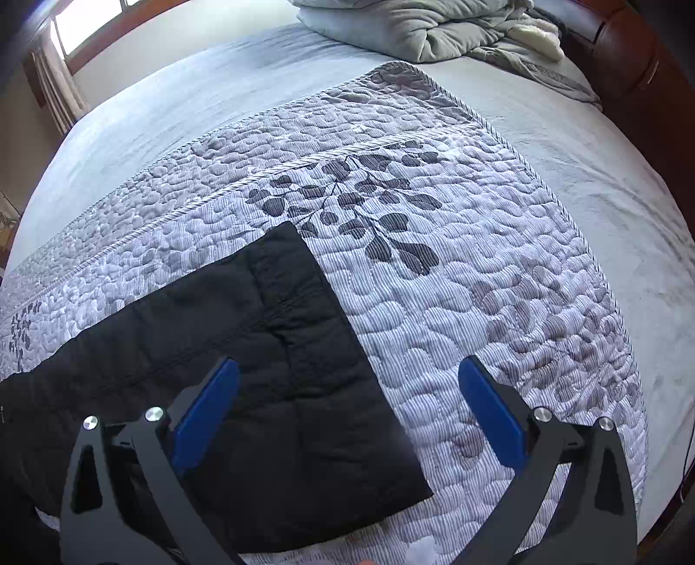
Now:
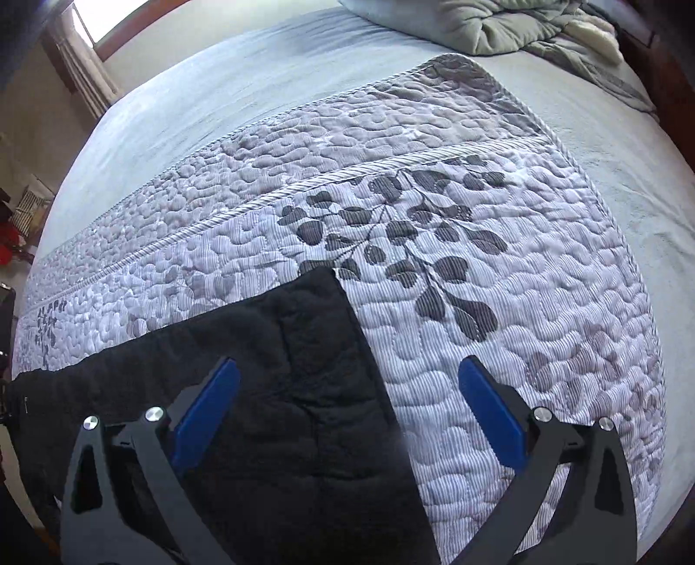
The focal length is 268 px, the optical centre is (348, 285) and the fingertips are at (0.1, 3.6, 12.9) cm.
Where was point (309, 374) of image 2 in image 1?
[279, 302]
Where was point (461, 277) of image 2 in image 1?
[403, 228]
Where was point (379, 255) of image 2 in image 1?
[333, 218]
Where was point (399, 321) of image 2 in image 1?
[353, 265]
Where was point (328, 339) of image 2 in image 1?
[294, 271]
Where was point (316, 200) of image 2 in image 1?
[278, 183]
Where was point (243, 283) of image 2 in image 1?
[216, 253]
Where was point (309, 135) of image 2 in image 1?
[270, 135]
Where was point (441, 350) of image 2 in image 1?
[391, 283]
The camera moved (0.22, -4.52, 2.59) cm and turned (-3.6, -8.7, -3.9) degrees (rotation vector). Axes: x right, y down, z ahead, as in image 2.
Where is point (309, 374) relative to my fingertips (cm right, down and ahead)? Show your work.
In image 1: (279, 302)
Lens distortion: small
Without the rotation = (279, 302) rotated by (3.6, 8.7, 3.9) degrees = (321, 282)
Shift in y = 282 - 374 = -92 px
Pixels from centre = 282 - 285 = -3 px
Depth = (focal length * move down - pixels from centre * move ahead) / shift = (268 * (-4.52) - (-3) * 2.59) / (-92) = (-1211.36 - (-7.77)) / (-92) = -1203.59 / (-92) = 13.1 cm
Right of the camera: about -2.0 cm
Down from the camera: about 4.5 cm
Offset = (right, down, depth) - fingertips = (-2.0, 4.5, 13.1) - (0.1, 3.6, 12.9) = (-2.1, 0.9, 0.2) cm
Between the fingers? maybe
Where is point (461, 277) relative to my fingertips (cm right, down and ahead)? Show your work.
In image 1: (403, 228)
Lens distortion: small
Without the rotation = (403, 228) rotated by (3.6, 8.7, 3.9) degrees = (453, 213)
Shift in y = 213 - 277 = -64 px
Pixels from centre = 213 - 285 = -72 px
Depth = (focal length * move down - pixels from centre * move ahead) / shift = (268 * (-4.52) - (-72) * 2.59) / (-64) = (-1211.36 - (-186.48)) / (-64) = -1024.88 / (-64) = 16.0 cm
Right of the camera: about 7.2 cm
Down from the camera: about -0.5 cm
Offset = (right, down, depth) - fingertips = (7.2, -0.5, 16.0) - (0.1, 3.6, 12.9) = (7.1, -4.1, 3.1) cm
Between the fingers? no
